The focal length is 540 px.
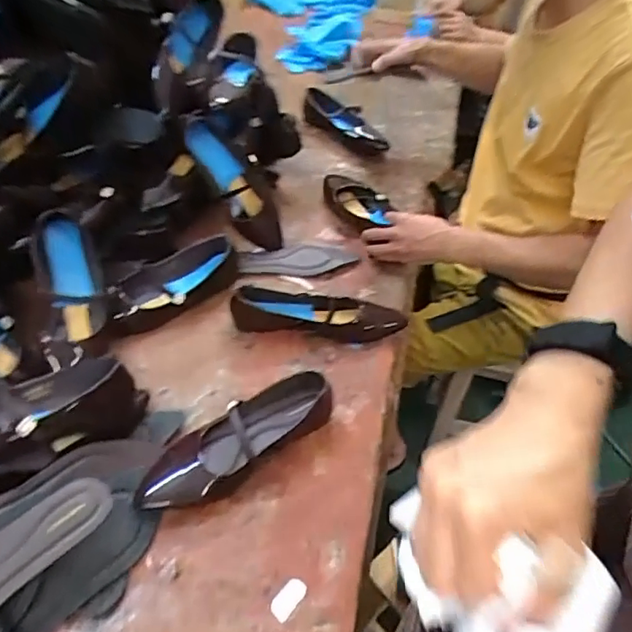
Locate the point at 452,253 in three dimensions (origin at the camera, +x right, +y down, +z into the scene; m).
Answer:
(0.212, -0.097, 0.840)

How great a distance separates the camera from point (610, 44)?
2.126 feet

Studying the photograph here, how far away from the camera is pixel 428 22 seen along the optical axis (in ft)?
4.839

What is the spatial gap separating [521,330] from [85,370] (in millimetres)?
707

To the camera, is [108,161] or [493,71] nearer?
[108,161]

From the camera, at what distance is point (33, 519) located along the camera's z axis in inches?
20.42

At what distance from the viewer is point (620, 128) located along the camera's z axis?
2.117 feet

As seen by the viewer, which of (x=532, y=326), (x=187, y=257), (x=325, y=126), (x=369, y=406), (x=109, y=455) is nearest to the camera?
(x=109, y=455)

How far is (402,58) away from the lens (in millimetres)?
1032

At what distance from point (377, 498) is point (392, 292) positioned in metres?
0.360

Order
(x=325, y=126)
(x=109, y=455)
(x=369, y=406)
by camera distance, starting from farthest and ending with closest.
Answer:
1. (x=325, y=126)
2. (x=369, y=406)
3. (x=109, y=455)

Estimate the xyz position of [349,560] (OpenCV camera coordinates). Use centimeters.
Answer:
(3.7, 26.6, 58.9)

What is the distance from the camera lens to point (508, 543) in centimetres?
25.5

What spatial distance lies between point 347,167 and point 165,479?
0.759m

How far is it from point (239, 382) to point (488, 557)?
536mm

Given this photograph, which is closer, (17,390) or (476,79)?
(17,390)

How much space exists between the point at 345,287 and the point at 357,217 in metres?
0.156

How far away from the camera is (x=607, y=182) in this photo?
669 mm

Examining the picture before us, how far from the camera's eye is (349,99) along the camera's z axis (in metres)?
1.274

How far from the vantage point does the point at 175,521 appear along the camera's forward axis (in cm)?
60.4

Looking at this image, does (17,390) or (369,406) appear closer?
(17,390)

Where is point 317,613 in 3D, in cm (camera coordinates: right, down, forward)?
(0.2, 30.3, 55.0)

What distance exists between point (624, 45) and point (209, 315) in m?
0.646
